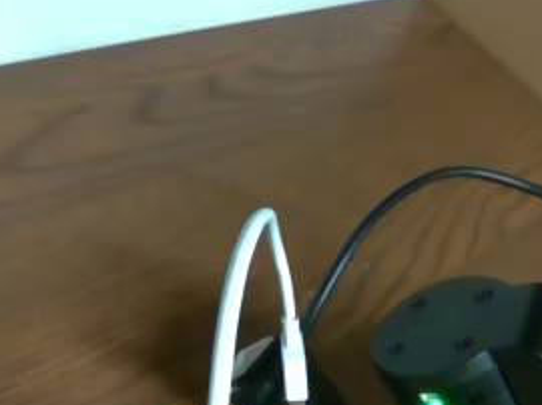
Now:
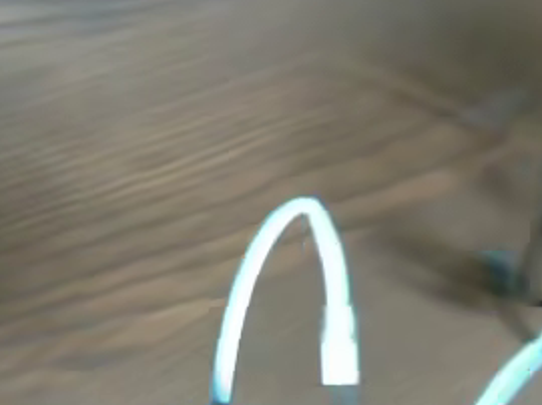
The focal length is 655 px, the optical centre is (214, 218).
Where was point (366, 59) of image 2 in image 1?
[221, 250]
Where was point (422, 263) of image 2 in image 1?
out of view
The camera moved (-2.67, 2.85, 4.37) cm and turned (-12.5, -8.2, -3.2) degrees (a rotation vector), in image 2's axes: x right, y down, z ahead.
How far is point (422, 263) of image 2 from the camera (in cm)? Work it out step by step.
Match in image 1: out of view, so can't triangulate
Depth by eye ≈ 39.8 cm
